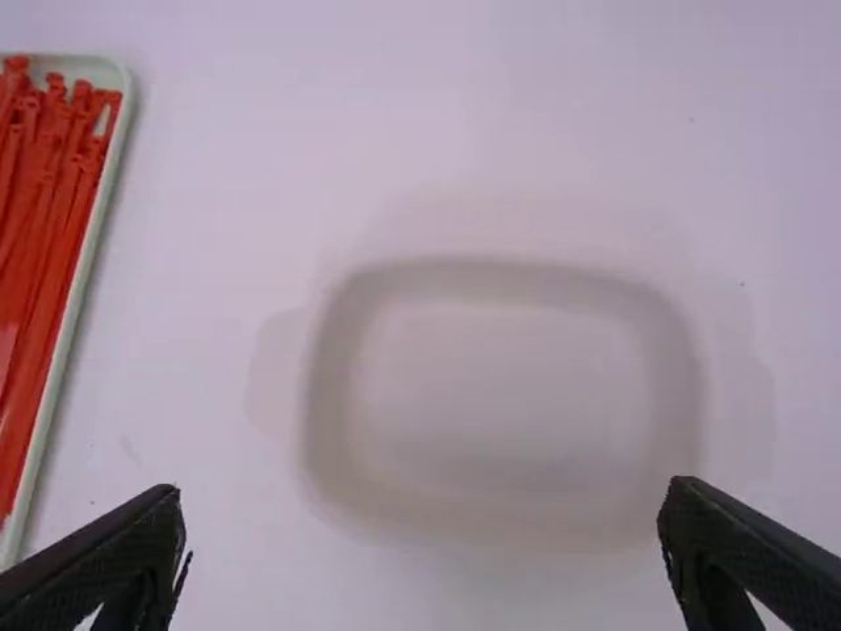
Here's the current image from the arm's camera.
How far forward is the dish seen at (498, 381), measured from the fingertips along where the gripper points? 16.5 centimeters.
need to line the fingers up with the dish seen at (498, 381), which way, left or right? Right.
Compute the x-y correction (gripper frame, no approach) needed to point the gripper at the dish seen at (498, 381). Right: 4.0 centimeters, down: 7.7 centimeters.
